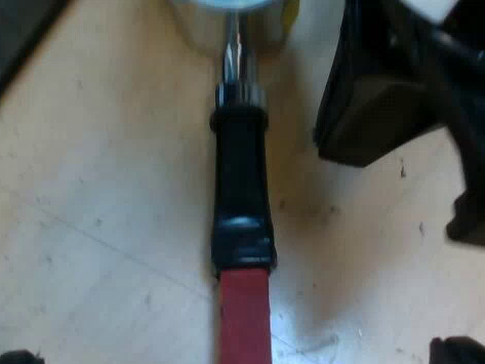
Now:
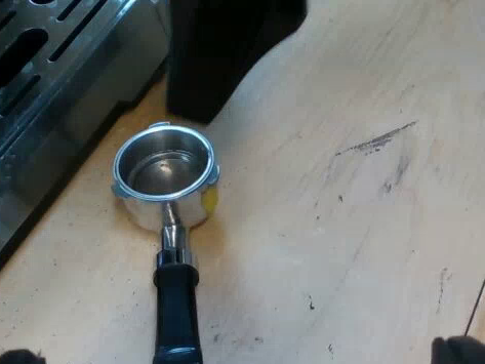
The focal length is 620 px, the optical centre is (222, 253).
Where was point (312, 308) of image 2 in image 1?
[403, 175]
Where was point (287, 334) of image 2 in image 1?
[371, 206]
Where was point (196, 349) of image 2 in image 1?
[265, 221]
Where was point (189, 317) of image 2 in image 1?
[257, 178]
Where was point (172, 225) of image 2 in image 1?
[238, 44]
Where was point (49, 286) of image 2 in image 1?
[73, 114]
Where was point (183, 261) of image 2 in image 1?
[250, 102]
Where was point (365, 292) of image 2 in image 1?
hidden
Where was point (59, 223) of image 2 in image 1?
[84, 26]
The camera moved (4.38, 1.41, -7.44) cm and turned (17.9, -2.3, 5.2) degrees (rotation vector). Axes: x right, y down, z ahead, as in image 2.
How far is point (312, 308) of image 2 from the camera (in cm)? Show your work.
In image 1: (403, 175)
Lens distortion: small
Corrected for the turn = (403, 175) rotated by (-17.9, 2.3, -5.2) degrees = (433, 353)
Parallax in x = 433 - 312 = 121 px
Pixels from centre = 433 - 222 = 211 px
Depth = (focal length * move right - pixels from centre * move ahead) / parallax = (620 * 4.38 - 211 * (-7.44)) / 121 = (2715.6 - (-1569.84)) / 121 = 4285.44 / 121 = 35.4 cm
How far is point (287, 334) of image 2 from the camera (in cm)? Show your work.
In image 1: (371, 206)
Lens distortion: small
Corrected for the turn = (371, 206) rotated by (-17.9, 2.3, -5.2) degrees = (405, 388)
Parallax in x = 405 - 287 = 118 px
Pixels from centre = 405 - 222 = 183 px
Depth = (focal length * move right - pixels from centre * move ahead) / parallax = (620 * 4.38 - 183 * (-7.44)) / 118 = (2715.6 - (-1361.52)) / 118 = 4077.12 / 118 = 34.6 cm
